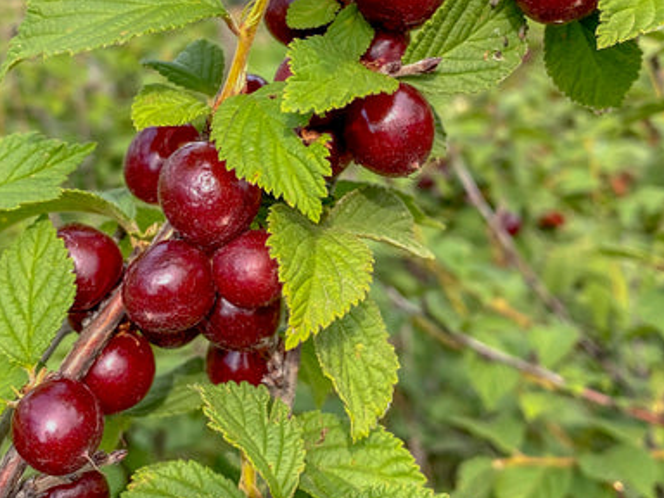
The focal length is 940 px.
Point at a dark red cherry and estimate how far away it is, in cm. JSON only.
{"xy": [206, 196], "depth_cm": 14.2}
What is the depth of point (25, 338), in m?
0.148
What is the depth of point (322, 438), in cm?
15.9
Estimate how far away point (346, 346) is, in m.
0.152
